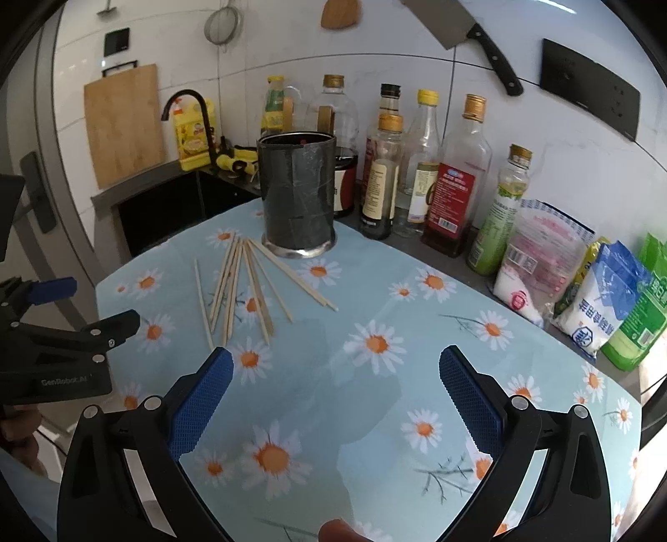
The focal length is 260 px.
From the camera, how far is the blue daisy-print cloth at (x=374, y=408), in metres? That's 0.210 m.
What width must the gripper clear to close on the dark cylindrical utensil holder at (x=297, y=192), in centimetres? 10.1 cm wide.
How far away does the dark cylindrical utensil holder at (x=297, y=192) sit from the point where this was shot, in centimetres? That's 30.8 cm.
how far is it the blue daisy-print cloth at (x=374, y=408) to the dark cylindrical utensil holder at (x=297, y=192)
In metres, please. ~0.259 m
